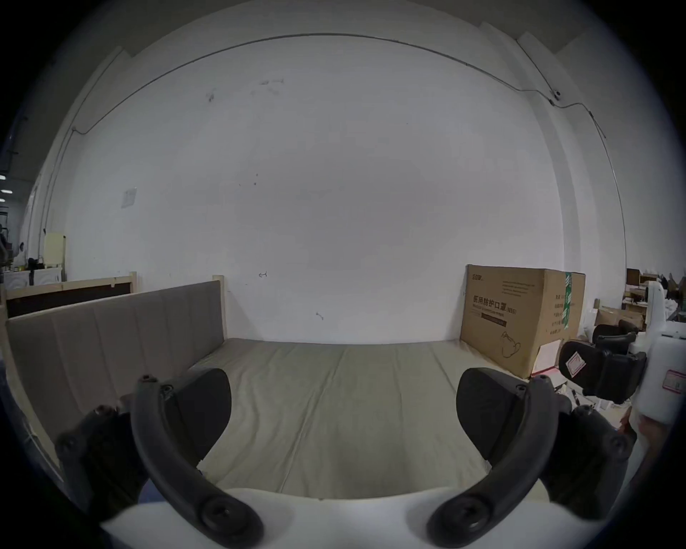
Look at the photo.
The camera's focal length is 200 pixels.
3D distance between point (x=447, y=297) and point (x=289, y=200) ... 1123mm
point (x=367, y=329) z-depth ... 1152mm
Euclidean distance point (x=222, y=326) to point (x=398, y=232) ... 1171mm
